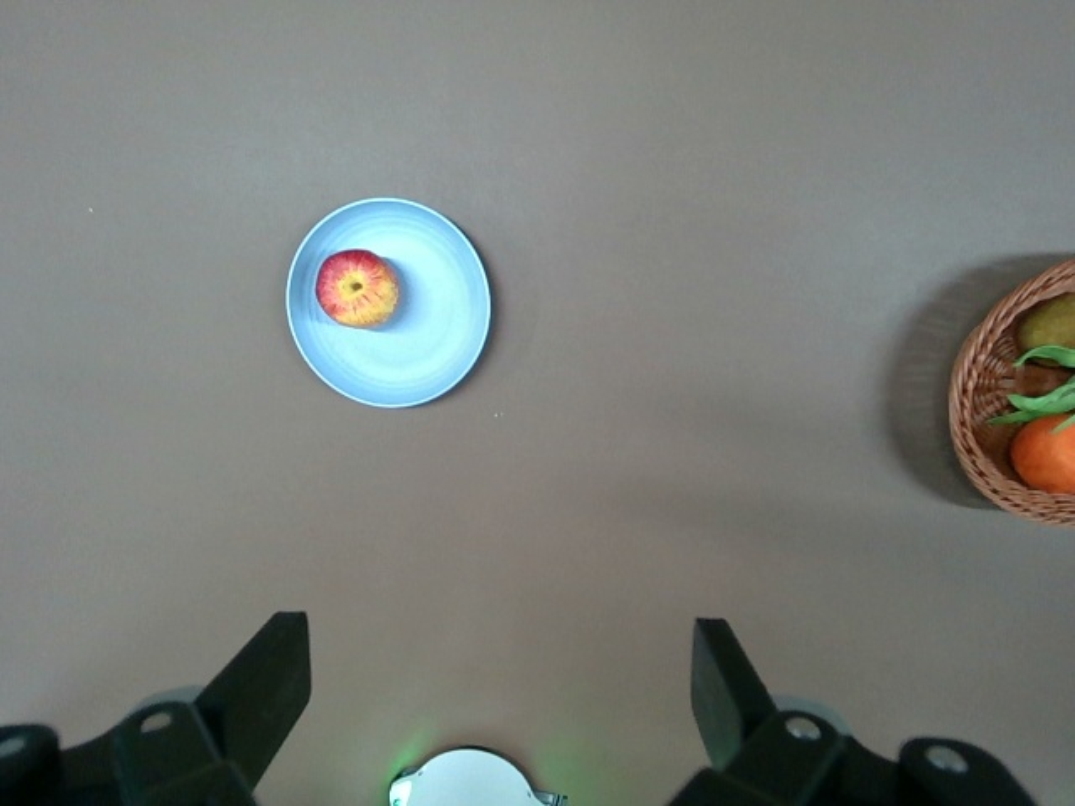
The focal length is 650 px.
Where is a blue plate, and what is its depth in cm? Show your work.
Pixel: (397, 365)
Edges: (388, 198), (388, 407)
Apparent size = 407 − 198 = 209 px
Physical size ≈ 19.9 cm
Distance = focal length × physical size ÷ apparent size = 650 × 19.9 ÷ 209 = 61.9 cm
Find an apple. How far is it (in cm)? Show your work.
Pixel: (356, 281)
Edges: (316, 287), (398, 287)
Apparent size = 398 − 316 = 82 px
Physical size ≈ 7.3 cm
Distance = focal length × physical size ÷ apparent size = 650 × 7.3 ÷ 82 = 57.9 cm
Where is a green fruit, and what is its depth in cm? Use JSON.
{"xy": [1050, 323], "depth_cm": 56.7}
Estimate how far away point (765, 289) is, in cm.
62.5
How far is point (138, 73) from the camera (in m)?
0.618
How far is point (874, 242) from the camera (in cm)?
61.1
